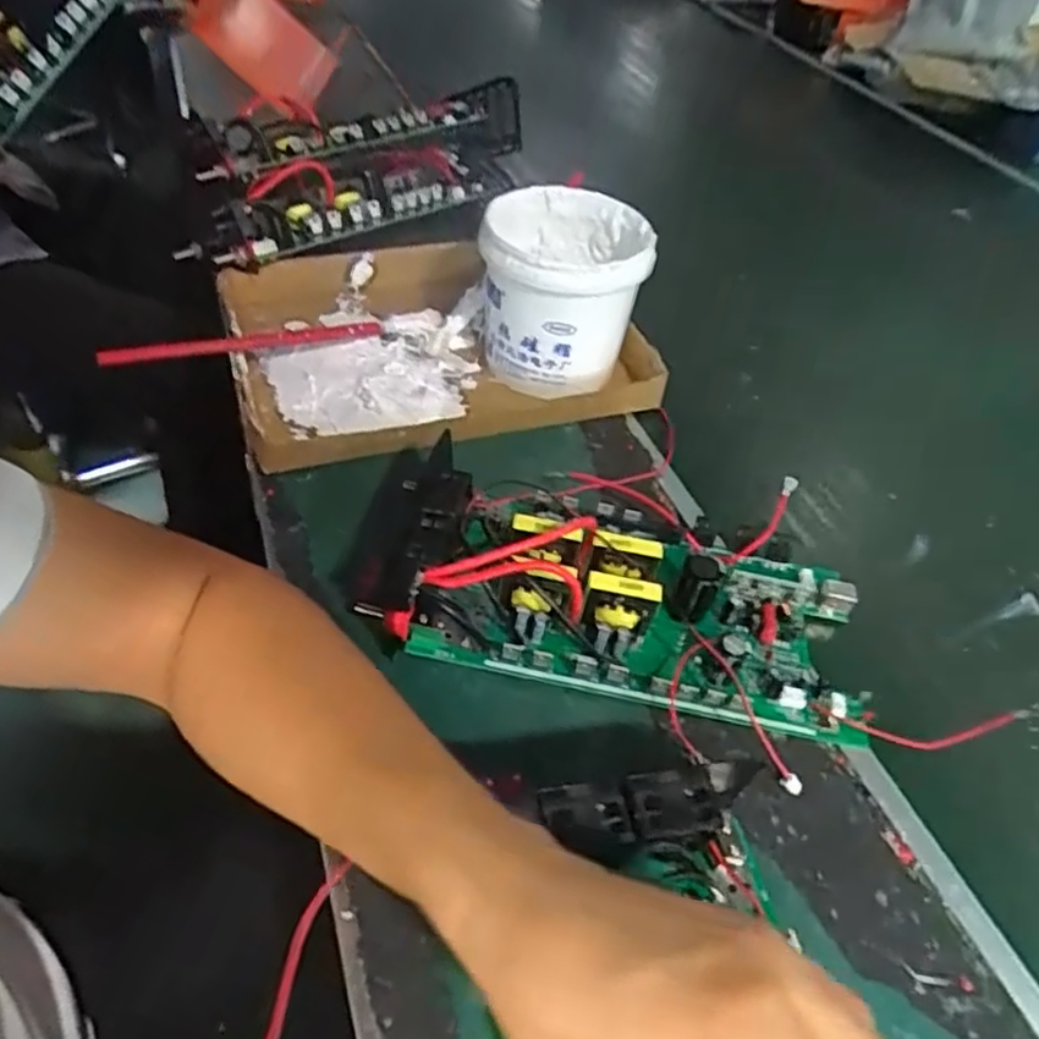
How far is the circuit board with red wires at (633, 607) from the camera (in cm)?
44.6
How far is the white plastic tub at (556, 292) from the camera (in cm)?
59.9
